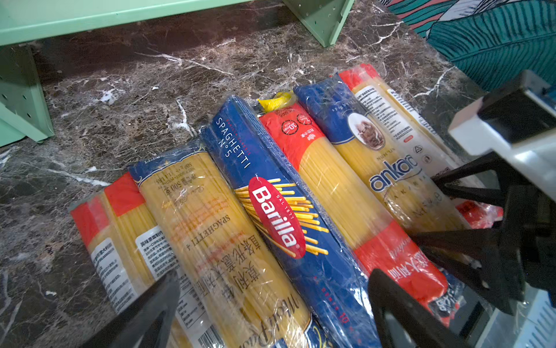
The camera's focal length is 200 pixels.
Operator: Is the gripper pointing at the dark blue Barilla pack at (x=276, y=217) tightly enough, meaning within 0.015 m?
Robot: No
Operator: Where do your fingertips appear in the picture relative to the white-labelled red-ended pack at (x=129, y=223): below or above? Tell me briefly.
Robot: The fingertips appear below the white-labelled red-ended pack at (x=129, y=223) in the picture.
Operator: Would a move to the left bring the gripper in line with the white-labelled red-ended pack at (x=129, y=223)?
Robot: Yes
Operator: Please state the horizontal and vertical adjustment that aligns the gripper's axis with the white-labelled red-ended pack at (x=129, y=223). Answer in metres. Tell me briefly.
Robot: Go 0.143 m to the left and 0.048 m down.
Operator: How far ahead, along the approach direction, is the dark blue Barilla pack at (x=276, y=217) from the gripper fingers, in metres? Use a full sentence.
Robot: The fingertips would draw level with the dark blue Barilla pack at (x=276, y=217) after a forward move of 0.086 m.
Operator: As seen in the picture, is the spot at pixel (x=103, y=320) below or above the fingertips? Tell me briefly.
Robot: In the picture, the spot at pixel (x=103, y=320) is below the fingertips.
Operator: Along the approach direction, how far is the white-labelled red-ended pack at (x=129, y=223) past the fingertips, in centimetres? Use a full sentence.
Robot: Counting only the direction the gripper points, the white-labelled red-ended pack at (x=129, y=223) is ahead of the jaw tips by 9.4 cm.
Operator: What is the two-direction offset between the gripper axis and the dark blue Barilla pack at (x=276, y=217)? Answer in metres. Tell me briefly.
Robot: Move 0.006 m to the right and 0.035 m down.
